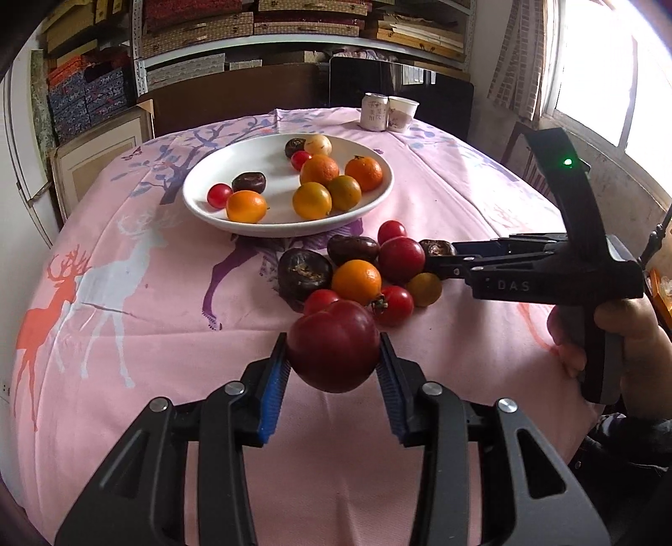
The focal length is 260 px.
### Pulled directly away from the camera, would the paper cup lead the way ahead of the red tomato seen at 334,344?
yes

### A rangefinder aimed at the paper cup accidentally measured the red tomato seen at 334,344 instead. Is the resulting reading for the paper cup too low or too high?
too low

